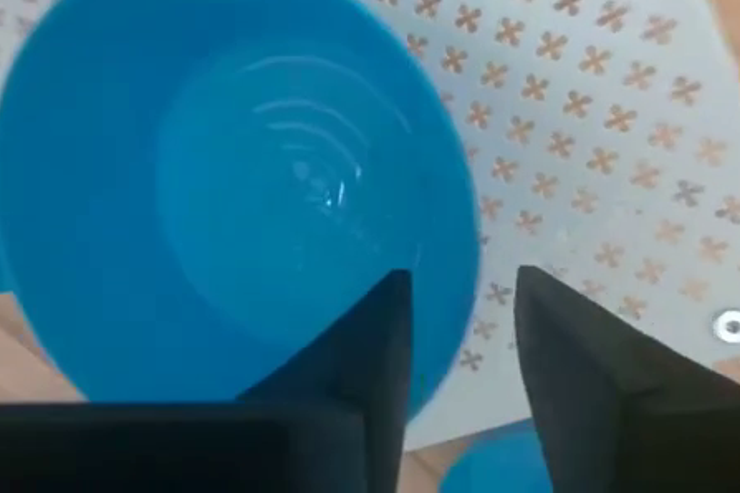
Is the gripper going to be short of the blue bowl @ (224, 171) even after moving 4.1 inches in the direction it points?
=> No.
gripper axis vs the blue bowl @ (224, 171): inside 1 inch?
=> No.
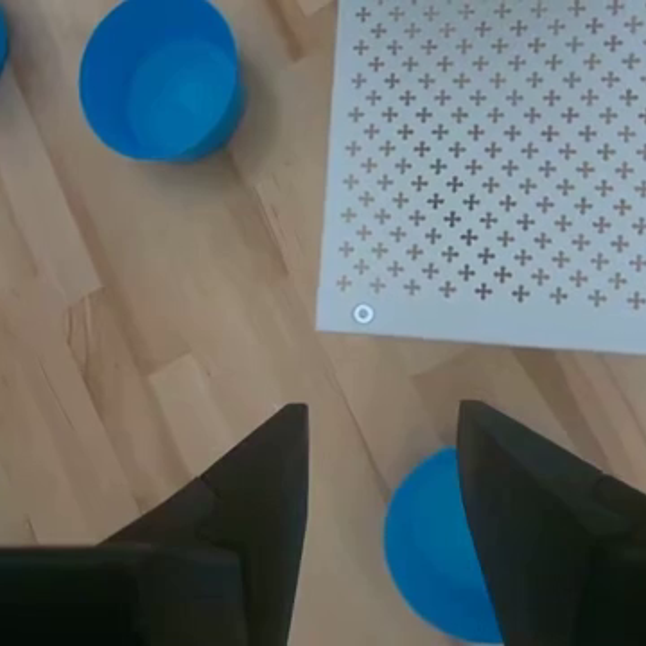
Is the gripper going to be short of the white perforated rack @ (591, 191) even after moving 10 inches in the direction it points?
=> No.
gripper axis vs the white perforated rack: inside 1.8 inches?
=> No.
